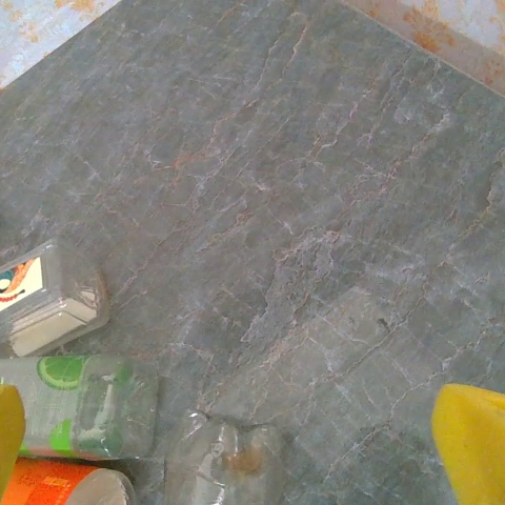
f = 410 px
my fingertips and the juice bottle seen at 89,405: how far apart?
=> 0.155m
How far do the fingertips need to slide left or right to match up with the orange-red label seen at 38,483?
=> left 0.099m
What distance separates the orange-red label seen at 38,483 from the camera?
=> 0.215m
Should the gripper go up or down in the onboard camera view so it's aimed squarely at the orange-red label seen at 38,483?
=> down
